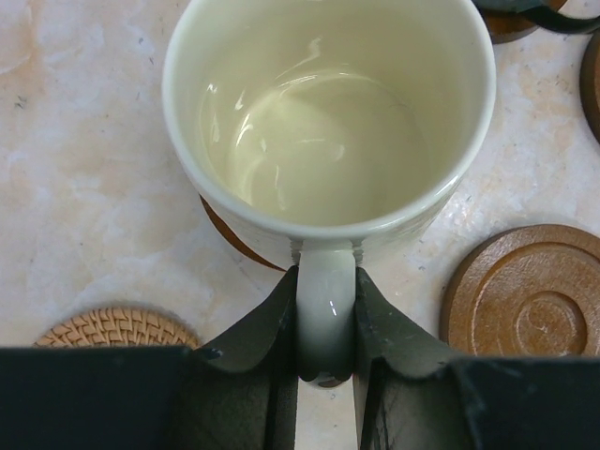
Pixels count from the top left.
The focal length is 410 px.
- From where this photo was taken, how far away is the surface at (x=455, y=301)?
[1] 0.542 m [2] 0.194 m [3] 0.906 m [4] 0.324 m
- [2]
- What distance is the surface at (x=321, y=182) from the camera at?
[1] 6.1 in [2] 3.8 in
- [1]
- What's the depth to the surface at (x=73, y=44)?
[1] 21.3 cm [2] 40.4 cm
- [1]
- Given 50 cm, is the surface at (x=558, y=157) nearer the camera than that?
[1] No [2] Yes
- [2]
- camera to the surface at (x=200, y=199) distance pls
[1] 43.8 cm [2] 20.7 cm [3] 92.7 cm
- [2]
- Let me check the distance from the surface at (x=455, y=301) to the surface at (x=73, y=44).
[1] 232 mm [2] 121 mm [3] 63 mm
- [1]
